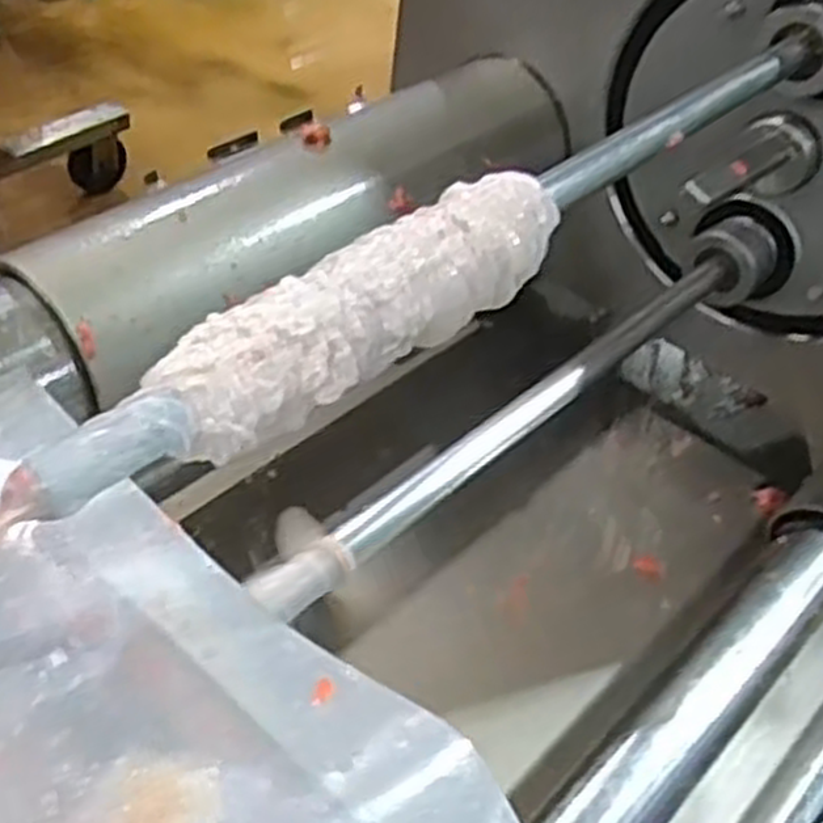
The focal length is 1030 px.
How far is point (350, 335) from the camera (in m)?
0.36
